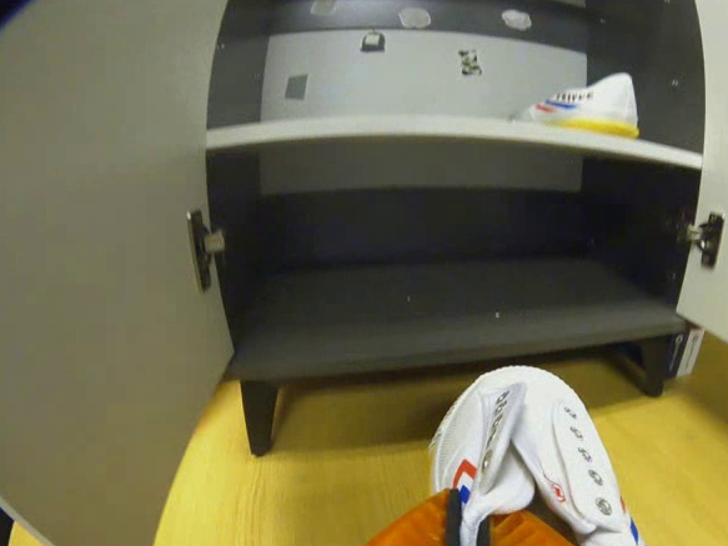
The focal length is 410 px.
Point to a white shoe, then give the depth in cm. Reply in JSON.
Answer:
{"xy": [540, 465], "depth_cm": 12.6}

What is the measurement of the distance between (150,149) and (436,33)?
1.537 feet

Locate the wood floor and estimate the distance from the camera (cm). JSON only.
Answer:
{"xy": [316, 514], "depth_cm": 27.4}

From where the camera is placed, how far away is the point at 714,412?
302mm

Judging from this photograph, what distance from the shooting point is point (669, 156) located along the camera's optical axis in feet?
0.87

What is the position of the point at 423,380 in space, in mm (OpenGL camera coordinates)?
(68, -145, -456)

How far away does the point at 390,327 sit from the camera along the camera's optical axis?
0.35 m

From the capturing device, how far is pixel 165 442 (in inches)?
7.23

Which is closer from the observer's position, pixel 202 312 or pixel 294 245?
pixel 202 312

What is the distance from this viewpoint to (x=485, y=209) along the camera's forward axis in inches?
21.11

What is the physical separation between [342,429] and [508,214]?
394mm

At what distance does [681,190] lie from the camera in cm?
32.1

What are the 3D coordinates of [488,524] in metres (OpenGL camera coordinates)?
(0.035, -0.091, -0.099)

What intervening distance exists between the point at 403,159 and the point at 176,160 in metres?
0.34

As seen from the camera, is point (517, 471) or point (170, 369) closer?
point (517, 471)

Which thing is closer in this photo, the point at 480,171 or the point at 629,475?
the point at 629,475

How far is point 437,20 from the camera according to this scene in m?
0.47

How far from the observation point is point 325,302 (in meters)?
0.42

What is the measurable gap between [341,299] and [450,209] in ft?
0.73
